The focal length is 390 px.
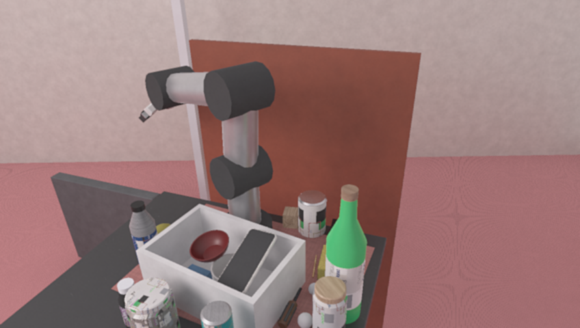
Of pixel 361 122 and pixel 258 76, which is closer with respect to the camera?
pixel 258 76

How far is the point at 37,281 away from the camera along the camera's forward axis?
2169mm

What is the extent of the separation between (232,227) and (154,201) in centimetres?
40.0

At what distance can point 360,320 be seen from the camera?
0.80 meters

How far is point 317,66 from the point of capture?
1166 mm

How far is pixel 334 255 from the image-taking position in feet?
2.37

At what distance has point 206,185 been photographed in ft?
9.05

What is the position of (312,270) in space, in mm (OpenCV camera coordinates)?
(55, 255, 932)

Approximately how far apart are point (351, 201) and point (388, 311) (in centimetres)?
148.7

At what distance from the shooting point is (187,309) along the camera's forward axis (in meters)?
0.82

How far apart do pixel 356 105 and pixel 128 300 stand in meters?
0.80

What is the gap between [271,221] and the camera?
1.05m

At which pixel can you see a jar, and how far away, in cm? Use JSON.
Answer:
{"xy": [151, 305], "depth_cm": 69.2}

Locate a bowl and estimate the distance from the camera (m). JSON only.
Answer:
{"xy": [209, 246], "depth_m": 0.879}

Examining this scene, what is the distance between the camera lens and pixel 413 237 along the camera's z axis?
2.46m

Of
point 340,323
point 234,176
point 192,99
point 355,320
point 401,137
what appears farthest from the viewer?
point 401,137

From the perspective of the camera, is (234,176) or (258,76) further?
(234,176)

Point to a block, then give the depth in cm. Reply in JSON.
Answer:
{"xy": [291, 217], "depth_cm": 106.0}

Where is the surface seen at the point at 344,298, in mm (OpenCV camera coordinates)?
(97, 239, 693)

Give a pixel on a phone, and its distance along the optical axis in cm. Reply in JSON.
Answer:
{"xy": [247, 260], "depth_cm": 80.0}

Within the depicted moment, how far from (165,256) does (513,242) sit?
2.25m
